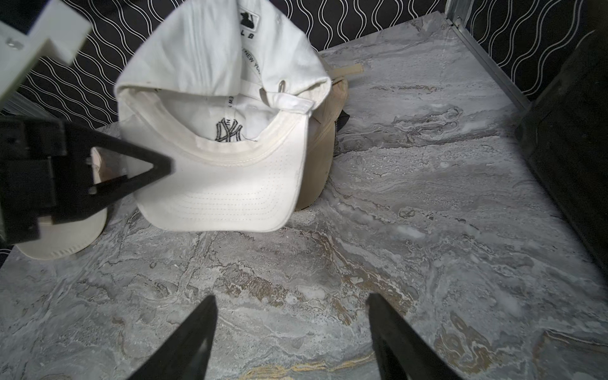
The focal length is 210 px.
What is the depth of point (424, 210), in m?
0.302
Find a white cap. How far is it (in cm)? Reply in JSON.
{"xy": [222, 86], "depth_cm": 24.7}
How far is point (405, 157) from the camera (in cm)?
35.0
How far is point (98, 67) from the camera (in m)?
0.599
